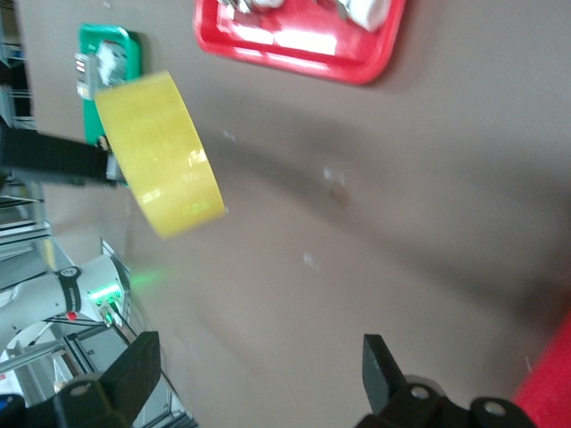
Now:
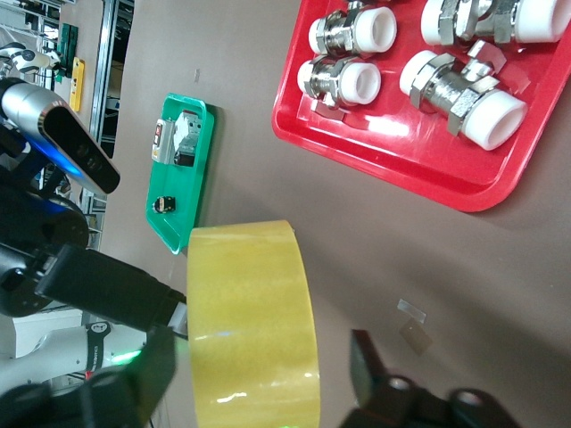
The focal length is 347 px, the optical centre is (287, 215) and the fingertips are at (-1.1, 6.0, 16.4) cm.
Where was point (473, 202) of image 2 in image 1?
[363, 75]
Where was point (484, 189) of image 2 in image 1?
[371, 63]
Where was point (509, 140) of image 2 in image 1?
[386, 20]
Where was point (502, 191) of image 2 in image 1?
[383, 62]
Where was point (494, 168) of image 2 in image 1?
[377, 44]
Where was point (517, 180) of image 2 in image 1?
[392, 51]
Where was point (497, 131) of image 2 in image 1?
[374, 12]
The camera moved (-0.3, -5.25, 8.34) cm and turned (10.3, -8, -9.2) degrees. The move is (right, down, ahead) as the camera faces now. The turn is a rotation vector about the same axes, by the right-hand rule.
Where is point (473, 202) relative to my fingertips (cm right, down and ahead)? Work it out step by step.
Match in image 1: (363, 75)
Lens distortion: small
Corrected for the turn = (363, 75) rotated by (-10.3, 8, 9.2) degrees = (427, 156)
Shift in x = 427 - 473 = -46 px
Pixels from centre = 427 - 287 = 140 px
Depth = (focal length × move right - pixels from centre × move ahead) / shift = (347 × (-0.3) - 140 × 8.34) / (-46) = (-104.1 - 1167.6) / (-46) = -1271.7 / (-46) = 27.6 cm
Right of the camera = (x - centre x) × depth / focal length = (473 - 287) × 27.6 / 347 = 14.8 cm
Down from the camera = (y - centre y) × depth / focal length = (202 - 215) × 27.6 / 347 = -1.0 cm
From the fingertips = (right, down, depth) - fingertips = (14.8, -1.0, 27.6) - (-1.1, 6.0, 16.4) = (15.9, -7.0, 11.2) cm
If I closed now, would that point be between the fingertips? no
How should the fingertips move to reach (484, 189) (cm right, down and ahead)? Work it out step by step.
Match in image 1: (371, 63)
Lens distortion: small
Corrected for the turn = (371, 63) rotated by (-10.3, 8, 9.2) degrees = (436, 146)
Shift in x = 436 - 484 = -48 px
Pixels from centre = 436 - 287 = 149 px
Depth = (focal length × move right - pixels from centre × move ahead) / shift = (347 × (-0.3) - 149 × 8.34) / (-48) = (-104.1 - 1242.66) / (-48) = -1346.76 / (-48) = 28.1 cm
Right of the camera ≈ 16.1 cm
Down from the camera ≈ -2.1 cm
From the fingertips = (right, down, depth) - fingertips = (16.1, -2.1, 28.1) - (-1.1, 6.0, 16.4) = (17.2, -8.1, 11.7) cm
If I closed now, would that point be between the fingertips? no
